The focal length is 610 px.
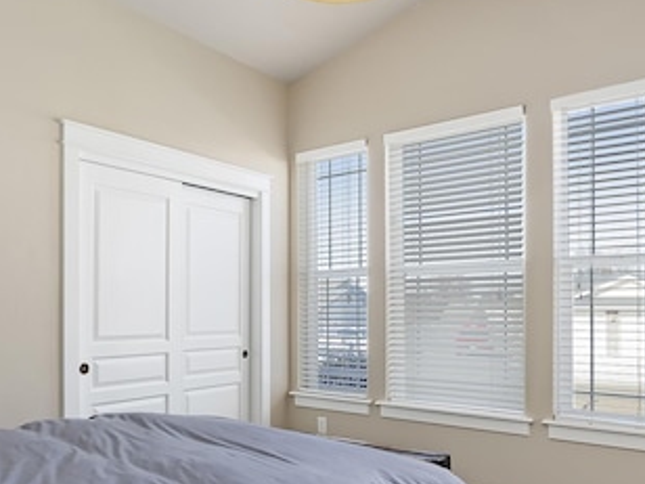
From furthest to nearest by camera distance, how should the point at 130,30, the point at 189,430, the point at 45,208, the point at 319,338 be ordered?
the point at 319,338 → the point at 130,30 → the point at 45,208 → the point at 189,430

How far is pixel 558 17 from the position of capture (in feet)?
11.5

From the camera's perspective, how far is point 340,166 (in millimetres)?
4250

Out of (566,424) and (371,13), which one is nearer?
(566,424)

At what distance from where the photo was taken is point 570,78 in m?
3.44

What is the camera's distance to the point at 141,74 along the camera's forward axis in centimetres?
341

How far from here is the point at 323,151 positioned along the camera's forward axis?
168 inches

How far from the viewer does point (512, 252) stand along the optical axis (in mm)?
3538

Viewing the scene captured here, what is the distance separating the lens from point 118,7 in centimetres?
333

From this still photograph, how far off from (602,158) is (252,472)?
2592 mm

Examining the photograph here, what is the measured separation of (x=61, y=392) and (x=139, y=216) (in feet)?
3.50

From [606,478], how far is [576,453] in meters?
0.17

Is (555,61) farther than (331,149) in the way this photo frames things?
No

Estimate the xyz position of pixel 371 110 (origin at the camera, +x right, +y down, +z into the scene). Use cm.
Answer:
(29, -82, 409)

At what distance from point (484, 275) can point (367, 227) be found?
82cm

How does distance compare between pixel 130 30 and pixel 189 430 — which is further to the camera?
pixel 130 30

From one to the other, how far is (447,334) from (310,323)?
3.29 ft

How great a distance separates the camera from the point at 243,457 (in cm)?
171

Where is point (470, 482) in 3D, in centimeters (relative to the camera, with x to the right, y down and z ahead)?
(84, 140, 347)

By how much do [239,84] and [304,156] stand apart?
657 mm

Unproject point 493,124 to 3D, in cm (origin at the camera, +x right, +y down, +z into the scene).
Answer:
(92, -63, 363)

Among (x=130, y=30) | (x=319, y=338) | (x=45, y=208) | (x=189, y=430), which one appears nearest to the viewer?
(x=189, y=430)

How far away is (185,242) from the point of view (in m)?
3.65
